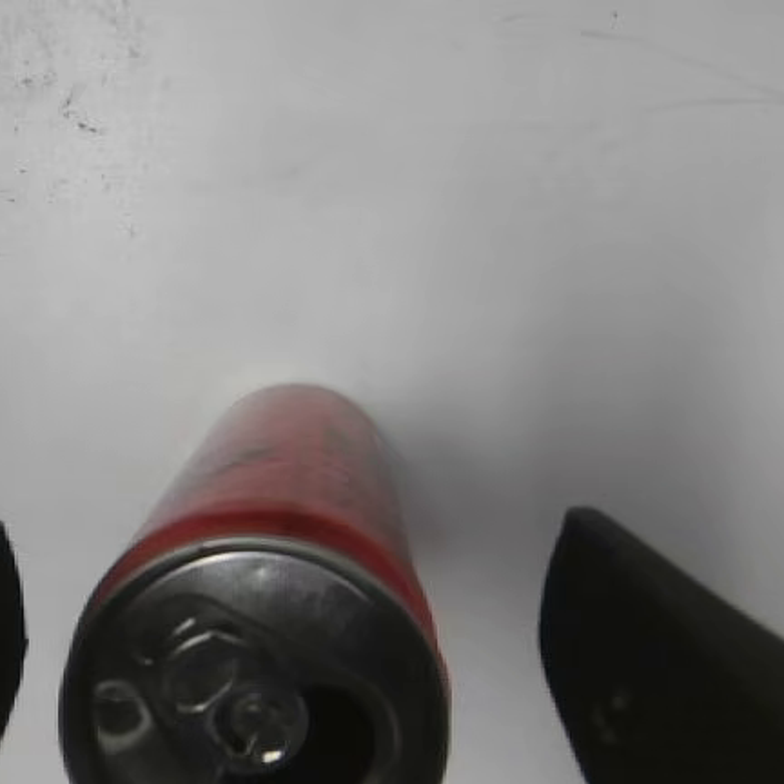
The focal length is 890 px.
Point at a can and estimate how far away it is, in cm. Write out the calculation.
Location: (256, 688)
Opposite edges: (78, 627), (434, 627)
Span in pixels = 434 - 78 = 356 px
Actual span ≈ 4.5 cm
Distance from the camera = focal length · actual span / span in pixels = 890 · 4.5 / 356 = 11.2 cm
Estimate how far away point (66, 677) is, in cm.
11.3
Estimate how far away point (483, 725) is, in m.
0.257
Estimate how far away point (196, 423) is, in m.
0.247
